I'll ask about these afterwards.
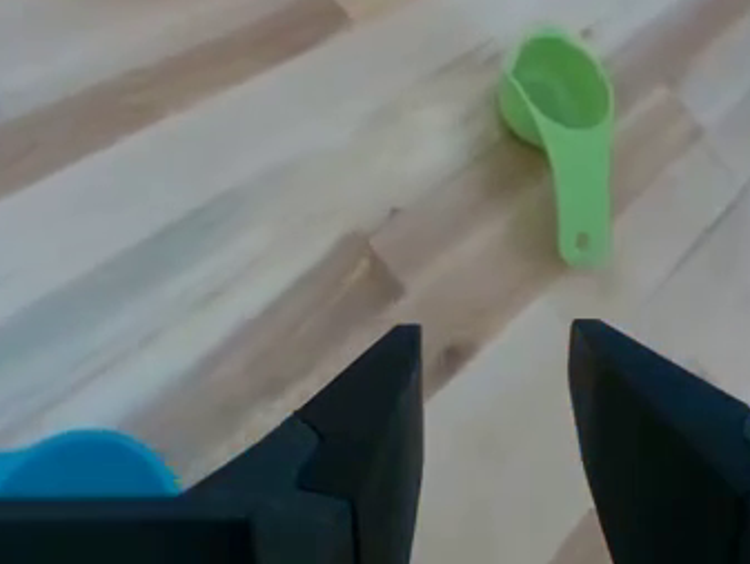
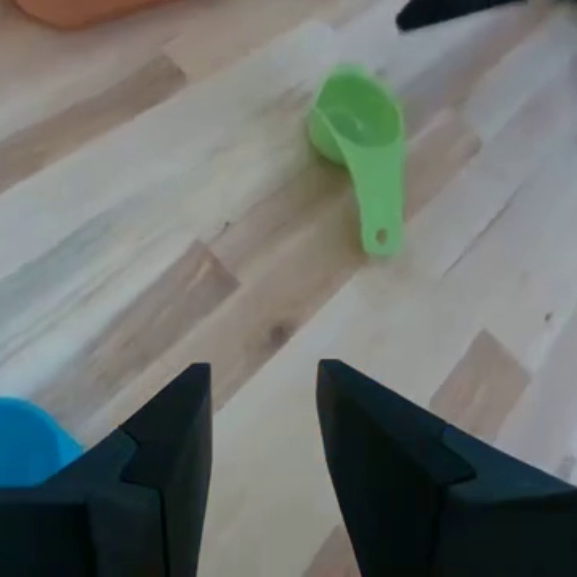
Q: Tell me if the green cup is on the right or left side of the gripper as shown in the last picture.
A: right
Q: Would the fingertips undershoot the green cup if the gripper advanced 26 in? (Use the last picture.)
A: no
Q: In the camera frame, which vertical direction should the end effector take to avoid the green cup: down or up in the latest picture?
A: down
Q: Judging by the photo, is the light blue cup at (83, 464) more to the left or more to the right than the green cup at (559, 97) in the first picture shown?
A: left
